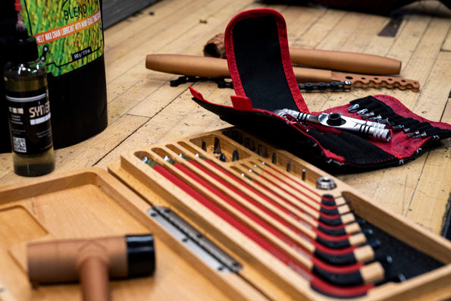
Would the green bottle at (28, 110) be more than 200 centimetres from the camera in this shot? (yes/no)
No.
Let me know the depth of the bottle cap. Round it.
Roughly 82 centimetres.
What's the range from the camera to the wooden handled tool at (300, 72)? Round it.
Roughly 117 centimetres.
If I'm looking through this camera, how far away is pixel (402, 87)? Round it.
Roughly 118 centimetres.
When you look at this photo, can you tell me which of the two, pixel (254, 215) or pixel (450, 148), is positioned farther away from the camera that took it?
Pixel (450, 148).
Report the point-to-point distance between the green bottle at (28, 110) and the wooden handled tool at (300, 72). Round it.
Roughly 45 centimetres.
